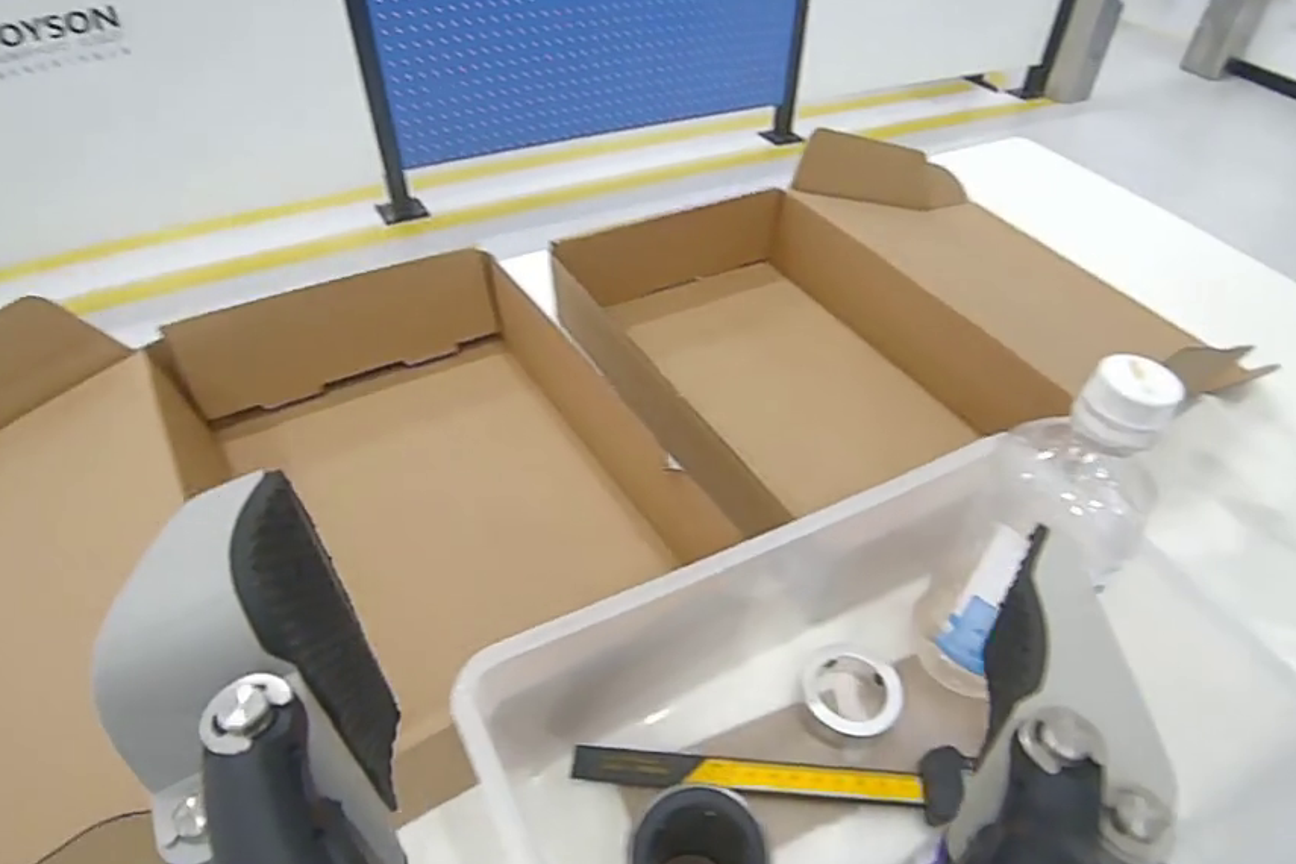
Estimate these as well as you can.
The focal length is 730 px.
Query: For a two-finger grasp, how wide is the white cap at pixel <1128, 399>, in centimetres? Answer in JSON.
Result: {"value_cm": 3.0}
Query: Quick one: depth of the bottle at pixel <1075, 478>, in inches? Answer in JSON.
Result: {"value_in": 11.0}
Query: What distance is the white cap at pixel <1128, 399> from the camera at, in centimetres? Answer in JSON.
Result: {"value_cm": 24.8}
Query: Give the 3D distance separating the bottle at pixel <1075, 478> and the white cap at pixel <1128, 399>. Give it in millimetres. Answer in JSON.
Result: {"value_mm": 42}
